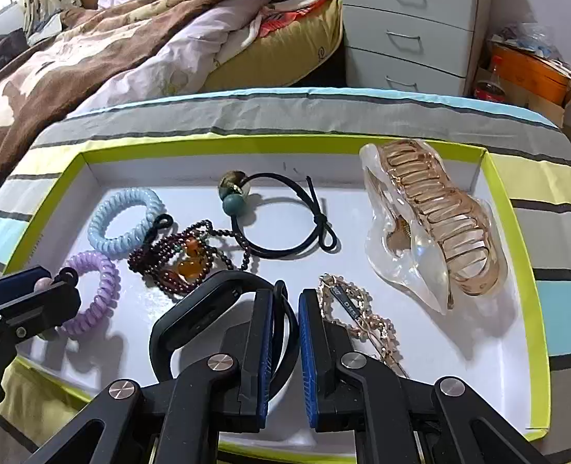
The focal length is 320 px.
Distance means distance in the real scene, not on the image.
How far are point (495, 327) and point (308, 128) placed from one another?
0.18 metres

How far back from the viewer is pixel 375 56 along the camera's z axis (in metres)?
0.81

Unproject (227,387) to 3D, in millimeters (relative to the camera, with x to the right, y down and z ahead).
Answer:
(-14, 39, 72)

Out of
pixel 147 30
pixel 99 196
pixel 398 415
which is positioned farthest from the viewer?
pixel 147 30

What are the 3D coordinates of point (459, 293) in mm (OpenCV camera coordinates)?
(84, 31, 137)

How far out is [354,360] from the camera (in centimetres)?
7.9

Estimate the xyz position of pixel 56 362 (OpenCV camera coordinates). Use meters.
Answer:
(-0.129, 0.075, 0.135)

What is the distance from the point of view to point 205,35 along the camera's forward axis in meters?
0.56

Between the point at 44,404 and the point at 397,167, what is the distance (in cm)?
22.1

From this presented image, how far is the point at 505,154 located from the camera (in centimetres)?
19.1

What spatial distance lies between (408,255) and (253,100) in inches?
7.64

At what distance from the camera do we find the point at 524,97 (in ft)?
2.37

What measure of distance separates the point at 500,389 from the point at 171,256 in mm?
172

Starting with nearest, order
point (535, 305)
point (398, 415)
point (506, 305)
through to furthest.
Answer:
point (398, 415), point (535, 305), point (506, 305)

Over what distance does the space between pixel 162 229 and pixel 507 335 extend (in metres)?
0.19

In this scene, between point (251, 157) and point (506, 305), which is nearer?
point (506, 305)

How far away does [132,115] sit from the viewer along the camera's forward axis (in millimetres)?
281

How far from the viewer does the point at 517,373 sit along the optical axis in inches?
3.90

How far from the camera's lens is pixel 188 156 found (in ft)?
0.62

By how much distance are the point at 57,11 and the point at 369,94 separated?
270.8cm

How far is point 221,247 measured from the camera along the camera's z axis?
169 mm

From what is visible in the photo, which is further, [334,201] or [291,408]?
[334,201]

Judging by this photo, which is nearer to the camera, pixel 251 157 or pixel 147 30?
pixel 251 157
